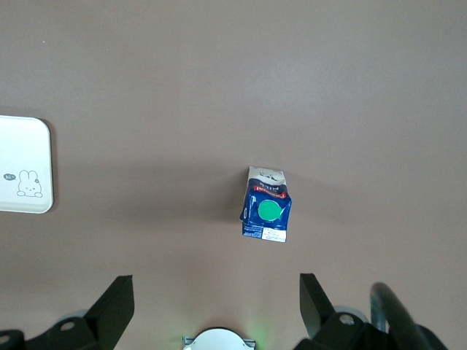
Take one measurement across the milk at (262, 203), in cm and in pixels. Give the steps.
True span ≈ 7.3 cm
Edge pixels: (244, 200), (289, 208)
Span in the image = sqrt((289 - 244)^2 + (208 - 200)^2) = 46 px
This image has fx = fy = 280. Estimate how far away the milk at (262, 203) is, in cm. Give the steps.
Distance = focal length * true span / span in the image = 280 * 7.3 / 46 = 44.4 cm
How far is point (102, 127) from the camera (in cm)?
62.0
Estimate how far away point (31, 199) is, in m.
0.655
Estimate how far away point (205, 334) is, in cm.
70.2
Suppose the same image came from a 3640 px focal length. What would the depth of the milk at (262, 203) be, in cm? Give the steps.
Distance = focal length * true span / span in the image = 3640 * 7.3 / 46 = 577.7 cm
